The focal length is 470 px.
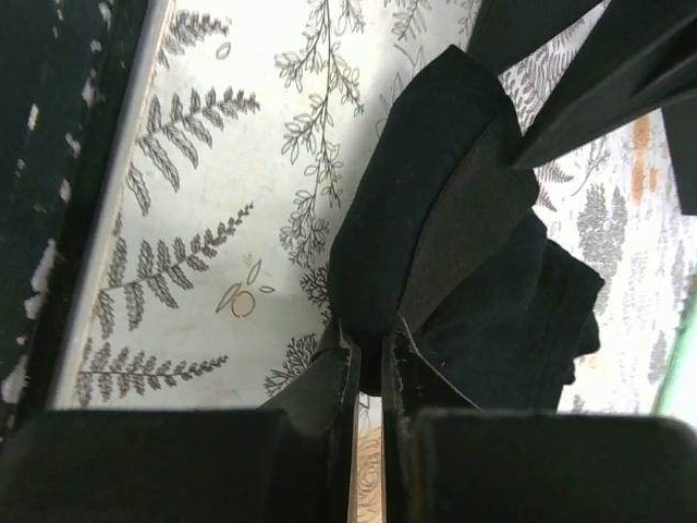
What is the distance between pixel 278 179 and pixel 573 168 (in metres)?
0.20

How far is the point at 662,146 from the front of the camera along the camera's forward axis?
15.04 inches

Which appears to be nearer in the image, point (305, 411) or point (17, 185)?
point (305, 411)

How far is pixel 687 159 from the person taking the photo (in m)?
0.39

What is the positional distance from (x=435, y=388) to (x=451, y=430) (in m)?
0.06

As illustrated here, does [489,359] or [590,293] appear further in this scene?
[590,293]

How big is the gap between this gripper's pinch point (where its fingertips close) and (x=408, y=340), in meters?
0.03

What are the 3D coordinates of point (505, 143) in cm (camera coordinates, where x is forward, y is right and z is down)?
(14.9, 5.1, -3.8)

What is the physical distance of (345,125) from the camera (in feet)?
0.51

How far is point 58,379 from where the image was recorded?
10.7 centimetres

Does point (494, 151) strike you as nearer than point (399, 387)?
No

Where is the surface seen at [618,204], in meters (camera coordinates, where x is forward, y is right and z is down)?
(0.325, 0.193, -0.041)

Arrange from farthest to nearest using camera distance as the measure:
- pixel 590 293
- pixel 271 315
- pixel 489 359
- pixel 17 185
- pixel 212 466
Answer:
1. pixel 590 293
2. pixel 489 359
3. pixel 271 315
4. pixel 17 185
5. pixel 212 466

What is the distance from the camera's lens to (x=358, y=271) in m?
0.13

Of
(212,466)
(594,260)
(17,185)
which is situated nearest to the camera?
(212,466)

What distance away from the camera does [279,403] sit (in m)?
0.08

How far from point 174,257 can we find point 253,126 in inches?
1.65

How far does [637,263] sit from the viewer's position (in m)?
0.37

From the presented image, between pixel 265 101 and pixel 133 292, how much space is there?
0.205ft

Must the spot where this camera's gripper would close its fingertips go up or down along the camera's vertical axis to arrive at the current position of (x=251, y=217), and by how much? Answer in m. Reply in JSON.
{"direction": "up", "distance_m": 0.032}

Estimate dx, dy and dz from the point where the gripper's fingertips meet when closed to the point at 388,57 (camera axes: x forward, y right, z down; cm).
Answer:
(1.5, 0.7, -9.1)

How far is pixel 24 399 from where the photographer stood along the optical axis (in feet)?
0.34

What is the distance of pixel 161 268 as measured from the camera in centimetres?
12.0

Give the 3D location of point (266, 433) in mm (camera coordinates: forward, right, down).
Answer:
(34, -6, 12)

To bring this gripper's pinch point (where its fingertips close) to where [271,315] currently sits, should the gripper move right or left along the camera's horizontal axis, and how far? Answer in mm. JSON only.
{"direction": "left", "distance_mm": 30}
